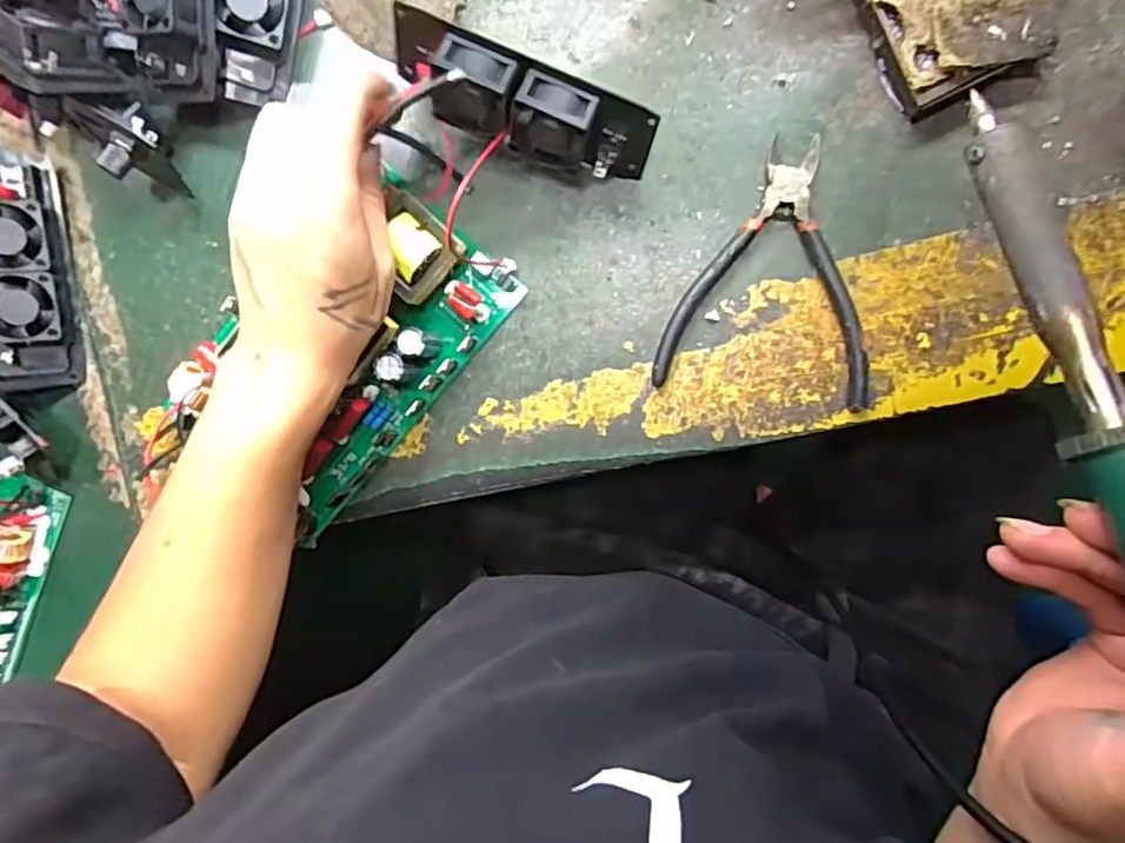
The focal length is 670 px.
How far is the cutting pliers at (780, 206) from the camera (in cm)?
36.8
